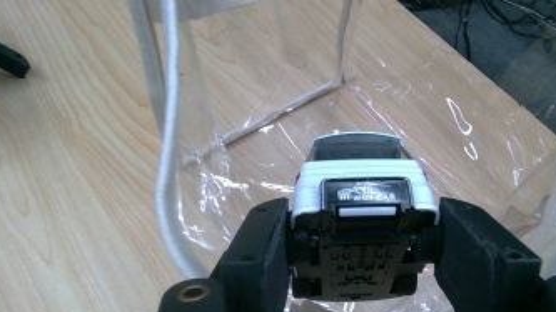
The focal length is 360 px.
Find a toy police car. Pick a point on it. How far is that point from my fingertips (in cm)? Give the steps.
Where the fingertips would meet: at (362, 221), depth ~ 11.2 cm
Toy police car: at (364, 207), depth ~ 9.4 cm
Forward = object depth - fingertip depth = 9.4 - 11.2 = -1.8 cm
Right of the fingertips ~ -0.1 cm
Down from the fingertips ~ -0.5 cm
Straight-line distance = sqrt(forward**2 + right**2 + down**2) = sqrt((-1.8)**2 + (-0.1)**2 + (-0.5)**2) = 1.9 cm
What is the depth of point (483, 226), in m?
0.08
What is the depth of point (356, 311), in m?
0.28
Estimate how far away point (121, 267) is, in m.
0.27
